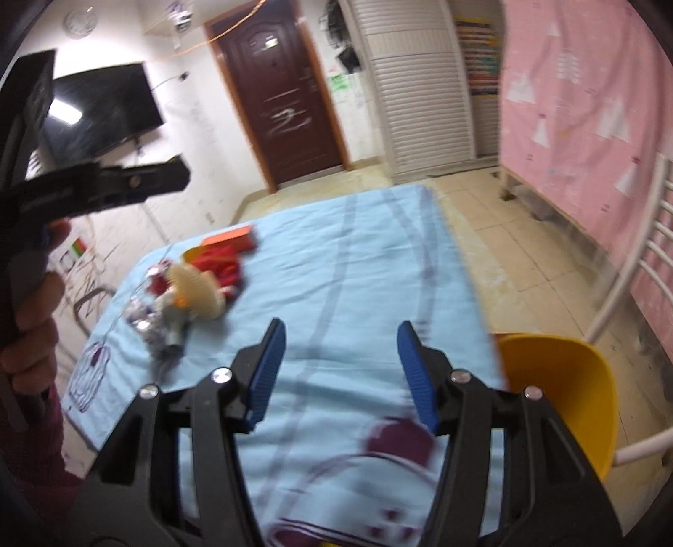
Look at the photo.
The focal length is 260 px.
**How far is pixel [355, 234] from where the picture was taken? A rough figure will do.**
29 centimeters

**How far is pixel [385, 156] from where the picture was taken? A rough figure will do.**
193 centimeters

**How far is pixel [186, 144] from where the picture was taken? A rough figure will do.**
165 centimeters

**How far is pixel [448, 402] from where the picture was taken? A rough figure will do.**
7 centimeters

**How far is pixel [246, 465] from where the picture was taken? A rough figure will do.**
13 centimeters

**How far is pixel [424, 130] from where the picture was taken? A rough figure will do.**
171 centimeters

